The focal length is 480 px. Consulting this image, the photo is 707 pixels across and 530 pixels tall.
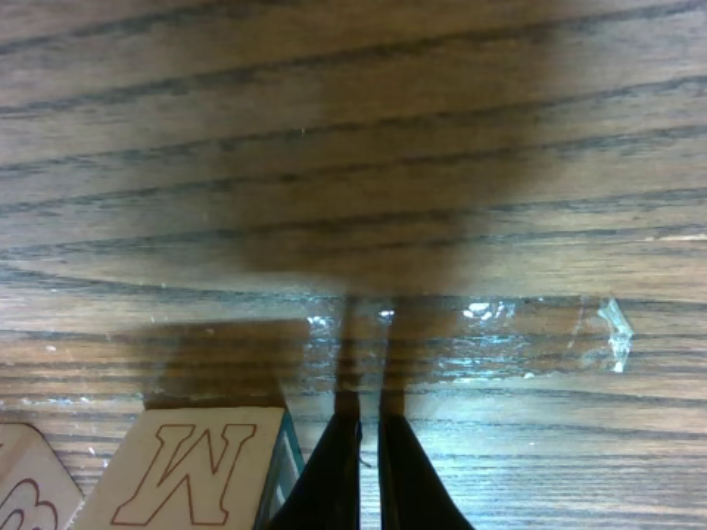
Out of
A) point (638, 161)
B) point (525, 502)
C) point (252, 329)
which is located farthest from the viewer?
point (525, 502)

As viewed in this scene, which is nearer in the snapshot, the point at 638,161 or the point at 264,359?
the point at 638,161

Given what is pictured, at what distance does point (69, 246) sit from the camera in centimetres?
8.0

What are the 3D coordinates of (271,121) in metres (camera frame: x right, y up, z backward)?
(-0.011, 0.020, -0.066)

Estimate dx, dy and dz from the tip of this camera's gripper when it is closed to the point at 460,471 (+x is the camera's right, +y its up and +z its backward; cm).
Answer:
(1.8, -1.1, -0.9)

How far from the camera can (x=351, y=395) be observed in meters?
0.093

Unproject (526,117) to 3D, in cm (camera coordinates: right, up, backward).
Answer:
(2.3, 2.0, -6.2)

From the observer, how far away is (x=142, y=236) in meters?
0.078

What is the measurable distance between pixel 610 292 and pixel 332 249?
0.150 ft

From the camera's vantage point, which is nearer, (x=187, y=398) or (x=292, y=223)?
(x=292, y=223)

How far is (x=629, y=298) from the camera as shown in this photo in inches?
2.97

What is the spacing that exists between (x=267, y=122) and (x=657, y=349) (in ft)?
0.247

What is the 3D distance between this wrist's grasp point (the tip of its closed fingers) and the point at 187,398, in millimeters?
39

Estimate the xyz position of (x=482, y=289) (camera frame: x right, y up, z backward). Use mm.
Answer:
(21, -4, -77)

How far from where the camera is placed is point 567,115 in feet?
0.200

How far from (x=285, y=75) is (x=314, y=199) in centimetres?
1.8

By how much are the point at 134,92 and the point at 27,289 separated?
4.4 cm

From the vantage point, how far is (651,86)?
2.28 inches

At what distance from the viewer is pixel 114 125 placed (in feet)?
0.223

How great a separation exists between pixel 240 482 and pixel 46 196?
5.4 centimetres

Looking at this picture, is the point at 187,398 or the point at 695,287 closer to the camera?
the point at 695,287

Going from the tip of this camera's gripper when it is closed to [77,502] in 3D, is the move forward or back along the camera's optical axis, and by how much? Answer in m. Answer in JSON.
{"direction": "forward", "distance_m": 0.023}

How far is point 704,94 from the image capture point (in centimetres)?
5.8

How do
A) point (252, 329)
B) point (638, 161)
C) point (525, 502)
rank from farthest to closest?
point (525, 502)
point (252, 329)
point (638, 161)

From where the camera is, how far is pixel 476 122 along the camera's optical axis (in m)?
0.063

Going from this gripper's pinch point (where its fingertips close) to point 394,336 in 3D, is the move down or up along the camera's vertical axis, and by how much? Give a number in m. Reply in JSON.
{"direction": "up", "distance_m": 0.022}

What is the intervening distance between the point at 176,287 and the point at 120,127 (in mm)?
27
